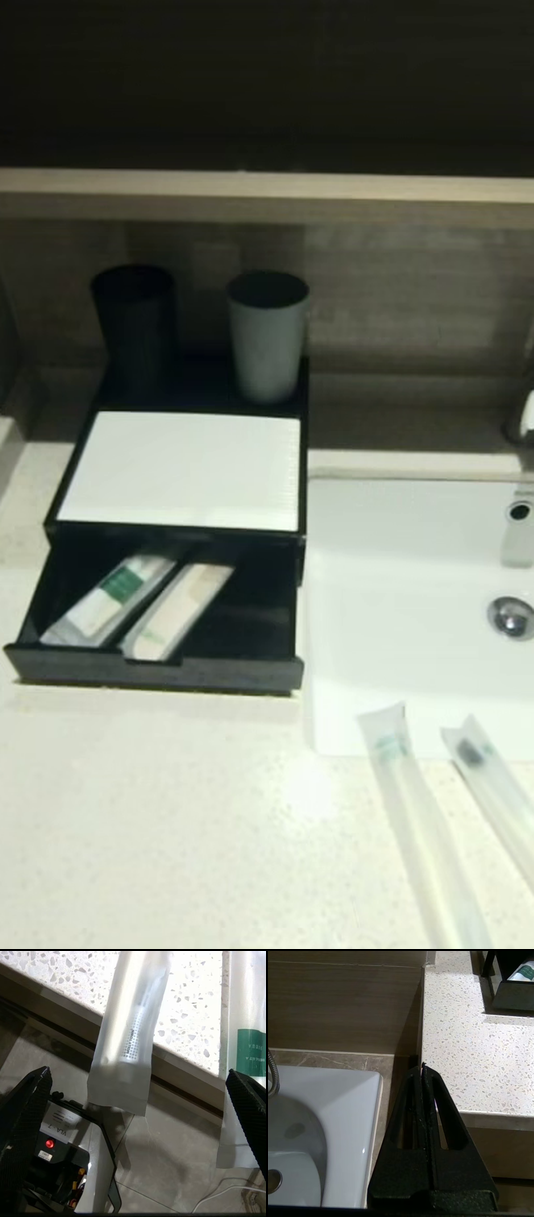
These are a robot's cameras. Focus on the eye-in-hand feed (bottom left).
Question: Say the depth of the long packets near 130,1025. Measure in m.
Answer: The depth is 0.145 m.

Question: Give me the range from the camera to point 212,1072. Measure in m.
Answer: That's 0.162 m.

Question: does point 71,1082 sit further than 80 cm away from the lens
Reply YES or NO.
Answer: YES

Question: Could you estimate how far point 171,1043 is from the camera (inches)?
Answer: 6.3 in or so.

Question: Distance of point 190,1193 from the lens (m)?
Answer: Its depth is about 1.032 m.

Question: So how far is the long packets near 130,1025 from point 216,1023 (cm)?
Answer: Straight line: 6.1 cm.

